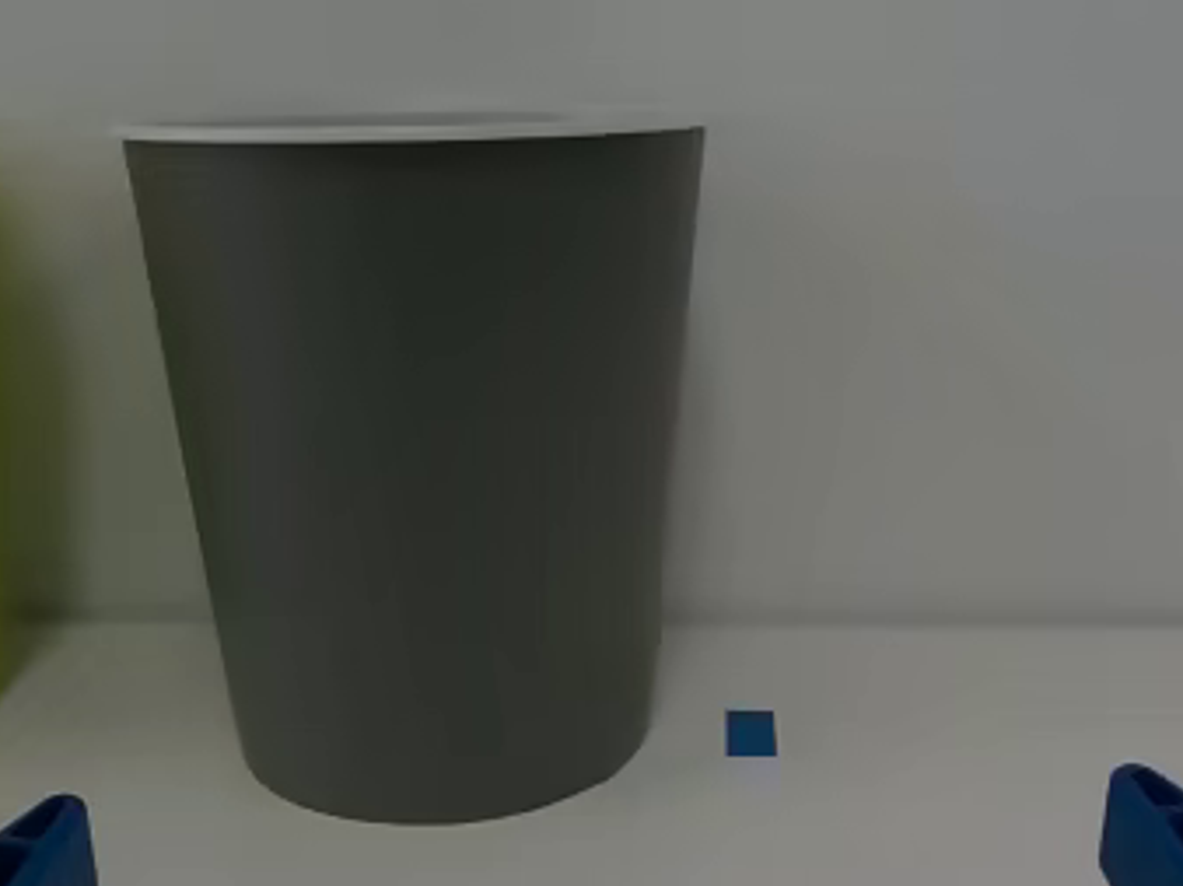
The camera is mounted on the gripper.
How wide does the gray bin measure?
approximately 16.3 cm
